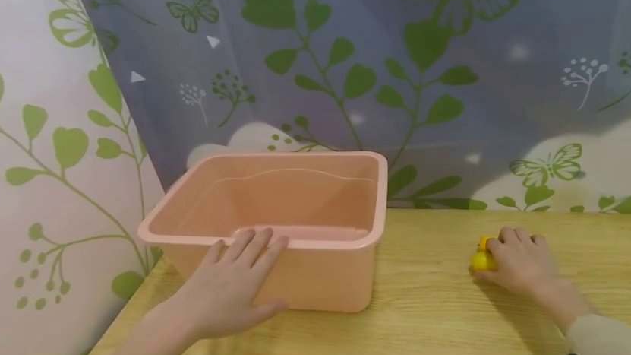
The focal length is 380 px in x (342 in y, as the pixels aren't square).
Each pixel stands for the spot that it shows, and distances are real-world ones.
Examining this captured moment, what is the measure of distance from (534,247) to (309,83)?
1.333 ft

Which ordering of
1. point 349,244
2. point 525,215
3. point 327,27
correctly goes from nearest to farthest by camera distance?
1. point 349,244
2. point 327,27
3. point 525,215

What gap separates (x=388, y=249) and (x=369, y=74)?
1.053ft

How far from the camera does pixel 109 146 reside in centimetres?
59.2

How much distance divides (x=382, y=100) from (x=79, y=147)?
0.443 meters

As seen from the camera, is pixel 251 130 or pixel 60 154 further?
pixel 251 130

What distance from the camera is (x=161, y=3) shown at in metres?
0.566

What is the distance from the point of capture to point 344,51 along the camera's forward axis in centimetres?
55.0

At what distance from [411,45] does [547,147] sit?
0.960ft

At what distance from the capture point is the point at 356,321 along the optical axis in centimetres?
55.5

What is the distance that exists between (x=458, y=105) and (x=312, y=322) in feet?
1.356

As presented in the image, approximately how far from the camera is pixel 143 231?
51.6 cm

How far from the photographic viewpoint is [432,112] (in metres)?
0.590

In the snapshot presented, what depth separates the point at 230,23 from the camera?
0.553m

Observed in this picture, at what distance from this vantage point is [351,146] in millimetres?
652

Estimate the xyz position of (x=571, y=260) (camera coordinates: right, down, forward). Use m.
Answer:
(0.398, 0.144, 0.587)

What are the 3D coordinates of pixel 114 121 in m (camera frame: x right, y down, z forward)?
(-0.303, -0.096, 0.593)

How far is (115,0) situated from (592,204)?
2.866 feet

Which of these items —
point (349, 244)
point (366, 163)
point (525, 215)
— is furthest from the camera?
point (525, 215)

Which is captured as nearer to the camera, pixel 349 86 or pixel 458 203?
pixel 349 86

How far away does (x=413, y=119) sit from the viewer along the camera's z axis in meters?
0.602

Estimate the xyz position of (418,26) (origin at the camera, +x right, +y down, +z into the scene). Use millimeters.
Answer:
(145, -234, 507)
